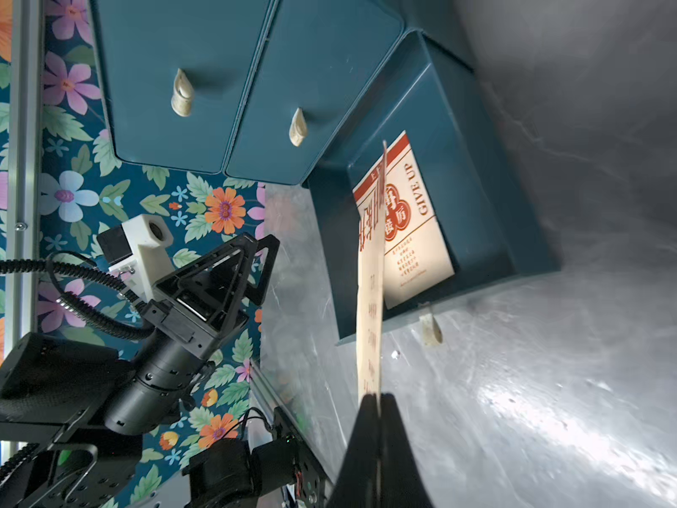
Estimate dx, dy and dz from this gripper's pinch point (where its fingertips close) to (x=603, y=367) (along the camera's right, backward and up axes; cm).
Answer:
(13.7, -4.9, -0.9)

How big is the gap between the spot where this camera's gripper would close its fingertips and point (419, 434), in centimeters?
20.7

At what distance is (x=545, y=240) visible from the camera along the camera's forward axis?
0.167 m

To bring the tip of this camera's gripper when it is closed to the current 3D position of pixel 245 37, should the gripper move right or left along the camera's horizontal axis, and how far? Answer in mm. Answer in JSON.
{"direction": "left", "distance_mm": 62}

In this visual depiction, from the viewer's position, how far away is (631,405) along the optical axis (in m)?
0.135

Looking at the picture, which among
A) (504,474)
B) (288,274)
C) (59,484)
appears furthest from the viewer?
(288,274)

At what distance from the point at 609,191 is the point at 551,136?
4.7cm

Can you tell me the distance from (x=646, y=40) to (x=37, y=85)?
0.806 metres

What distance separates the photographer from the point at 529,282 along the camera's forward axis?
178 mm

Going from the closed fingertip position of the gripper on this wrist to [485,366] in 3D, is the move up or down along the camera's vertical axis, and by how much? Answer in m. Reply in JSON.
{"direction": "down", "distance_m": 0.029}

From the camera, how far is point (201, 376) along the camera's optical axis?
289 mm

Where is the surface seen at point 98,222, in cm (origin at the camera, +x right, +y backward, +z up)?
(-48.0, -62.1, 6.1)

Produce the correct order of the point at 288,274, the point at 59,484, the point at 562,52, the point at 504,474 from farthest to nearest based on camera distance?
the point at 288,274, the point at 59,484, the point at 504,474, the point at 562,52

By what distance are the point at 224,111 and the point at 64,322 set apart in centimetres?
64.6

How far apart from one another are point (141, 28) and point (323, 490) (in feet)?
1.622

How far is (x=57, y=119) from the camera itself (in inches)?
22.52

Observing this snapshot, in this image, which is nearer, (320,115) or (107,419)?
(320,115)

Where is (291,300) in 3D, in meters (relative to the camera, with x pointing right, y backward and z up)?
(-0.083, -0.535, -0.079)

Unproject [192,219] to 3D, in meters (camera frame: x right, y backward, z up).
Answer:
(-0.338, -0.700, 0.075)

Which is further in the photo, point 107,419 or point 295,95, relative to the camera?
point 107,419

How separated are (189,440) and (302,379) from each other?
1.489ft

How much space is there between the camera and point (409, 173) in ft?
0.876

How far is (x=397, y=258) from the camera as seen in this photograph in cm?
28.5

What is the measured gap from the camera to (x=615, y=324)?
5.51 inches

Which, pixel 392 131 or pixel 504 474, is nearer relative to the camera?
pixel 504 474

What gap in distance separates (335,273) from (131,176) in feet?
1.884

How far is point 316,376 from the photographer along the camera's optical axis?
1.446 feet
